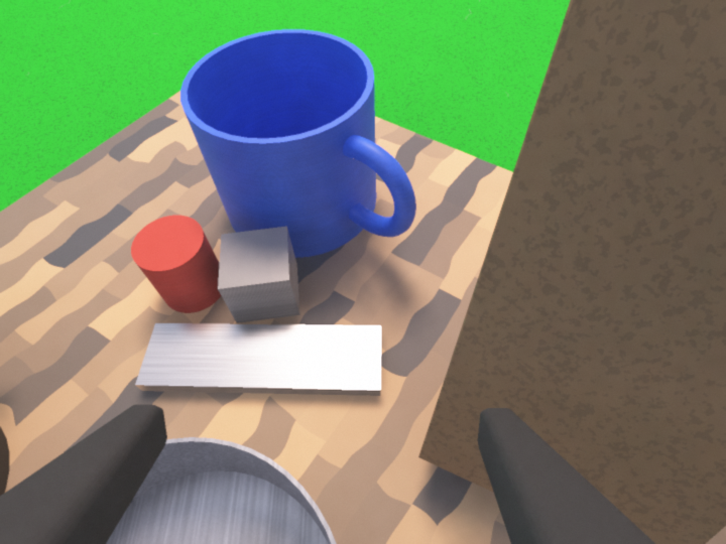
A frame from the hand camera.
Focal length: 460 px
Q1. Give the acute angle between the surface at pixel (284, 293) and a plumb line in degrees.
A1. 0°.

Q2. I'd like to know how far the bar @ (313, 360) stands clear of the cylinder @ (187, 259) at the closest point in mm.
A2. 10 millimeters.

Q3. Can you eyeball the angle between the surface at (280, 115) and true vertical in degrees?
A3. 0°.

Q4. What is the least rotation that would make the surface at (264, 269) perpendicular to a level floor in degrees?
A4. 90°.

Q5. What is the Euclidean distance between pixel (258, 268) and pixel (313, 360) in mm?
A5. 48 millimeters.

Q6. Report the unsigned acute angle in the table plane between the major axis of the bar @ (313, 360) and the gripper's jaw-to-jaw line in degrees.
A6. 1°.

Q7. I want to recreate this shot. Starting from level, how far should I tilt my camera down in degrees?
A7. 55°.

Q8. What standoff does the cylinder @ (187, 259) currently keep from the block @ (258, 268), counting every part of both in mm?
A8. 6 millimeters.

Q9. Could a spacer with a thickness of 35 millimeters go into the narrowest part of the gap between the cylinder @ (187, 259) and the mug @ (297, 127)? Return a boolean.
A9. False

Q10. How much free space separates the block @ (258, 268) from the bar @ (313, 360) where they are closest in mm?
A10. 4 millimeters.

